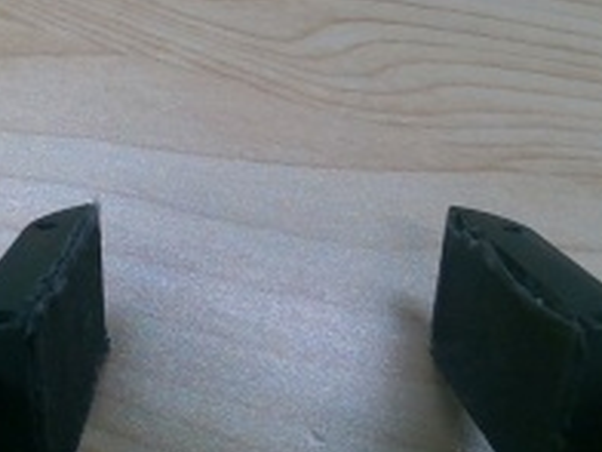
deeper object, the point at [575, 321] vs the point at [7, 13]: the point at [7, 13]
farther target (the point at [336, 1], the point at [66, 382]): the point at [336, 1]
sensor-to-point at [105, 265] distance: 11.2 cm
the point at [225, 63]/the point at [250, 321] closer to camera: the point at [250, 321]
